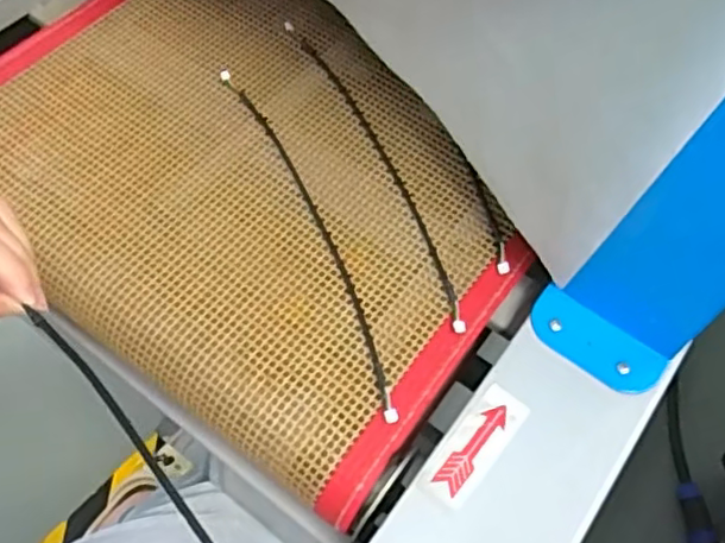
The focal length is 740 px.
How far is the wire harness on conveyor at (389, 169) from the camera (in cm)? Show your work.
Opposite edges: (291, 22), (465, 329)
Real size ~ 23.7 cm
Size in pixels = sqrt((465 - 291)**2 + (329 - 22)**2) = 353 px
Distance from the camera = focal length * real size / size in pixels = 740 * 23.7 / 353 = 49.7 cm
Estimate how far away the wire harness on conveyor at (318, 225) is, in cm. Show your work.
Opposite edges: (228, 70), (398, 419)
Real size ~ 24.7 cm
Size in pixels = sqrt((398 - 228)**2 + (419 - 70)**2) = 388 px
Distance from the camera = focal length * real size / size in pixels = 740 * 24.7 / 388 = 47.1 cm
